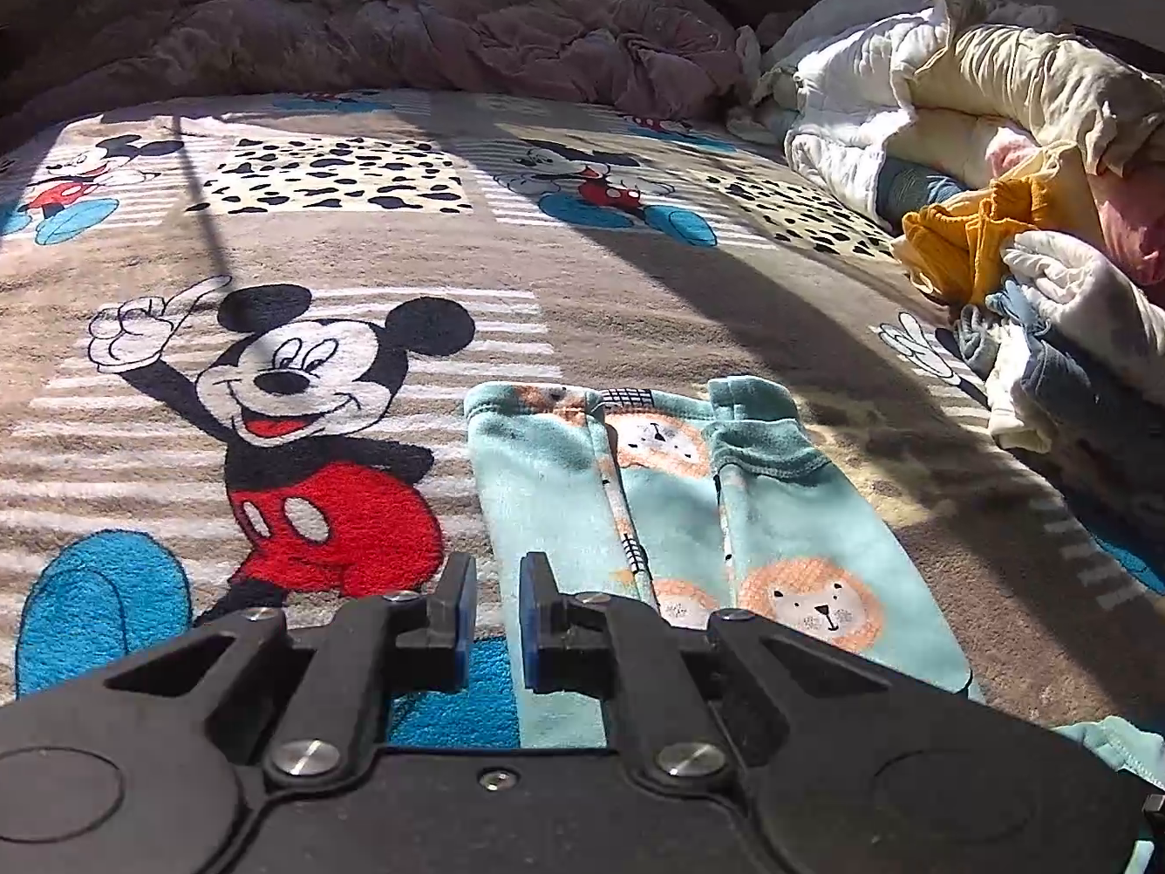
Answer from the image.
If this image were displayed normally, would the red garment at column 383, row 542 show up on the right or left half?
left
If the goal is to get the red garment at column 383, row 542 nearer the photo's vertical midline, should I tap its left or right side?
left
